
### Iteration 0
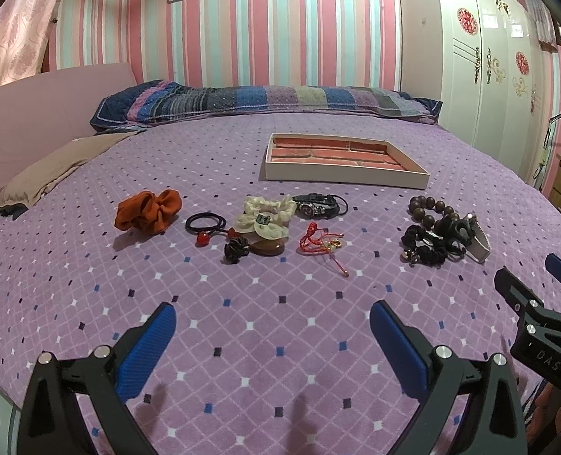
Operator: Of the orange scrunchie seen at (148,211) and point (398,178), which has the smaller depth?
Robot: the orange scrunchie seen at (148,211)
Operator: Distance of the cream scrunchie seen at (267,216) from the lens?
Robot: about 28.8cm

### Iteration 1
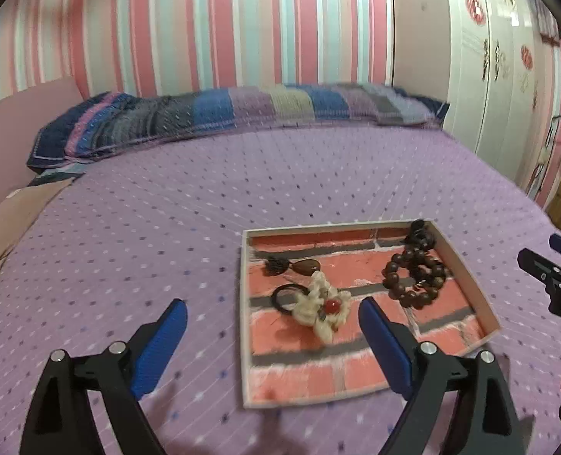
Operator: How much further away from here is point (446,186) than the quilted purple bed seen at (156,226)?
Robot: about 11.9cm
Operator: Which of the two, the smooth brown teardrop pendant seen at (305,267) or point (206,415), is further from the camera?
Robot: the smooth brown teardrop pendant seen at (305,267)
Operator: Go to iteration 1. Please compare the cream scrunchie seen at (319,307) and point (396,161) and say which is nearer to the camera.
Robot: the cream scrunchie seen at (319,307)
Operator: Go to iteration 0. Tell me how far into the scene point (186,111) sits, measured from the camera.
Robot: about 111.7cm
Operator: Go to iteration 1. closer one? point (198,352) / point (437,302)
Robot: point (198,352)
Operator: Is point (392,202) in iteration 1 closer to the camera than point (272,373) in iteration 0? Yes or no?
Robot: no
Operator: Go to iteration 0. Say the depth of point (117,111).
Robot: about 108.4cm
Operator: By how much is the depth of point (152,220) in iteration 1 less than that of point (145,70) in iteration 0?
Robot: 99.3cm
